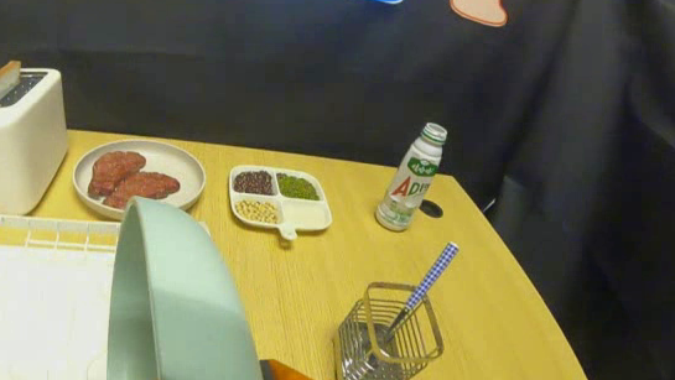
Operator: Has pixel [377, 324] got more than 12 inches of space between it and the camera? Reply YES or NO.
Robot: YES
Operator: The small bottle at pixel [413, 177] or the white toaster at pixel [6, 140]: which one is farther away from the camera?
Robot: I think the small bottle.
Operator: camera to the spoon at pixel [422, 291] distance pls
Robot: It's roughly 14.9 inches from the lens.
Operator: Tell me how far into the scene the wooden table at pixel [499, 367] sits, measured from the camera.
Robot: It's 17.5 inches away.
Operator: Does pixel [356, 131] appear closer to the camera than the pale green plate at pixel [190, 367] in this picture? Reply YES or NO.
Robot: NO
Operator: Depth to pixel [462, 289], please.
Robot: Depth: 22.4 inches.
